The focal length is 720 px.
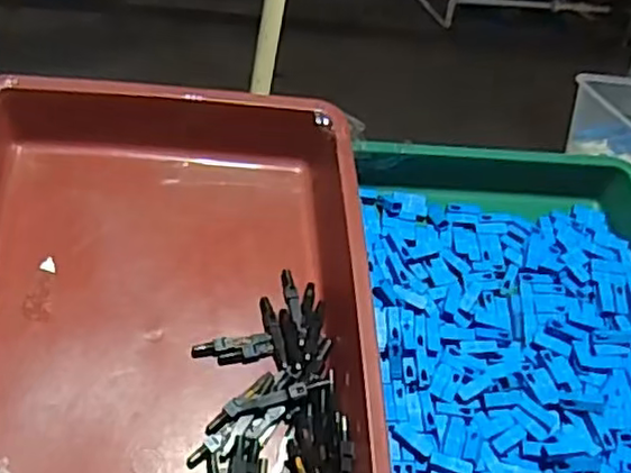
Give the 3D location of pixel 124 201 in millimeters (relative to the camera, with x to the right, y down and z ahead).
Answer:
(-142, -26, 518)

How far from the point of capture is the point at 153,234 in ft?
1.669

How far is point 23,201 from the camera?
1.610 feet

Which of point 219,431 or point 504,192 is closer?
point 219,431

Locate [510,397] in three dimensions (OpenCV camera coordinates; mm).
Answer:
(123, 104, 473)

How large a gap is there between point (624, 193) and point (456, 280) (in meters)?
0.155

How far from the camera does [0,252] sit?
461mm

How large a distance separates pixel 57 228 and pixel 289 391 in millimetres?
202

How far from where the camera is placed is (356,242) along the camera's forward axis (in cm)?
47.7

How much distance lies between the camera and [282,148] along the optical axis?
55.4 centimetres

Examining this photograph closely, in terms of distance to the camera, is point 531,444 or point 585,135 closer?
point 531,444

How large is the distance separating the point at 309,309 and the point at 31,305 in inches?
7.28

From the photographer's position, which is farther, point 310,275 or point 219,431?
point 310,275

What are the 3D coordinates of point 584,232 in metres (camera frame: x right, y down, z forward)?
(0.198, -0.001, 0.572)

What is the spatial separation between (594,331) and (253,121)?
0.285 m

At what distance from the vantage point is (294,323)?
0.475 metres

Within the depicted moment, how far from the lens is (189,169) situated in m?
0.548

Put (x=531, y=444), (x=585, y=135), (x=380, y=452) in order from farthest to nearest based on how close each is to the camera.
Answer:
1. (x=585, y=135)
2. (x=531, y=444)
3. (x=380, y=452)

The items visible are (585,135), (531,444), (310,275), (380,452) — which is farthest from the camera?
(585,135)

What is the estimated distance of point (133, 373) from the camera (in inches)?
17.43

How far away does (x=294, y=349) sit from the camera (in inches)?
18.19

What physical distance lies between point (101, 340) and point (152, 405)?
5.6cm
